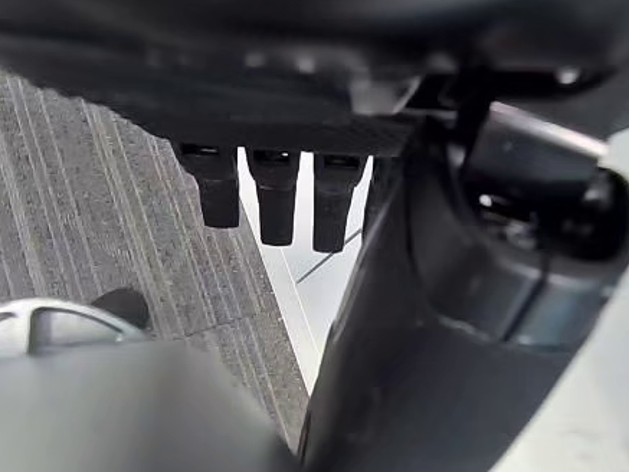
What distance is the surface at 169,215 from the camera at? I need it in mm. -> approx. 611 millimetres
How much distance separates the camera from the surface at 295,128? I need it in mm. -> approx. 84 millimetres
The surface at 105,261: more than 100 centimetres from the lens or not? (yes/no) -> no
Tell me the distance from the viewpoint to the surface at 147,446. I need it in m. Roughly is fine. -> approx. 0.08 metres
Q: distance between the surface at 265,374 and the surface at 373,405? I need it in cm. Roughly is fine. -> approx. 55 centimetres
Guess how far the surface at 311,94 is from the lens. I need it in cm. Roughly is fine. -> approx. 6 centimetres
